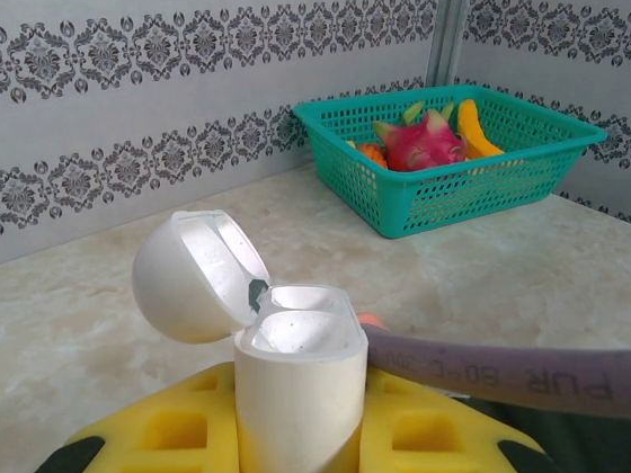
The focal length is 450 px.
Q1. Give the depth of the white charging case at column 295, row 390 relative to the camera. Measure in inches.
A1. Around 2.4 inches.

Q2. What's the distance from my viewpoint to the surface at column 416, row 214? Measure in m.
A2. 0.521 metres, roughly.

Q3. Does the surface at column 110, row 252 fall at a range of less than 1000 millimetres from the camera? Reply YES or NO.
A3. YES.

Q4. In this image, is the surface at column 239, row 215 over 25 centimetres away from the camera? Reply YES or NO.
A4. YES.

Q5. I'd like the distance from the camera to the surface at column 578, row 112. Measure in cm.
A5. It's 67.4 centimetres away.

